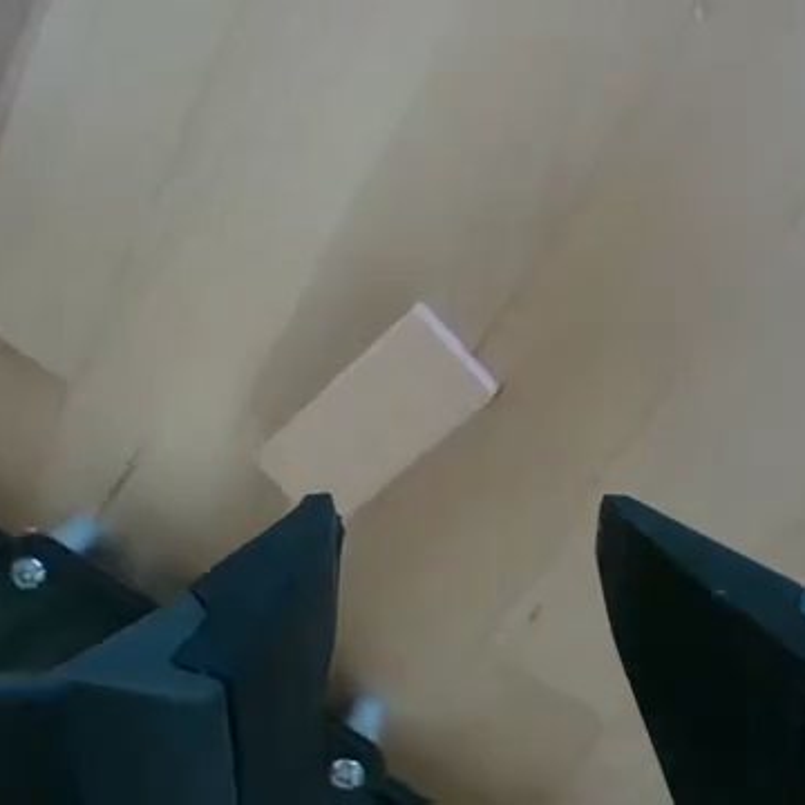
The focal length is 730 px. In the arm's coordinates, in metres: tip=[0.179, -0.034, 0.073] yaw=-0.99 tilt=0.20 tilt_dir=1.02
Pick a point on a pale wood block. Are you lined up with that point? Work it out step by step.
Pale wood block: pixel (381, 439)
Where the gripper would land: (463, 429)
Error right in the image ≈ -0.022 m
Error up in the image ≈ -0.003 m
Image right, in the arm's axes = (cos(yaw), sin(yaw)) = (cos(-0.99), sin(-0.99)) = (0.549, -0.836)
Image up, in the arm's axes = (-sin(yaw), cos(yaw)) = (0.836, 0.549)
Move = error right * image right + error up * image up = -0.022 * (0.549, -0.836) + (-0.003) * (0.836, 0.549) = (-0.015, 0.017) m
New position = tip + move = (0.179, -0.034) + (-0.015, 0.017) = (0.164, -0.017) m
Length of the move = sqrt((-0.015)^2 + 0.017^2) = 0.023 m
Lined up (within 0.02 m)? 0.023 >= 0.02, so no
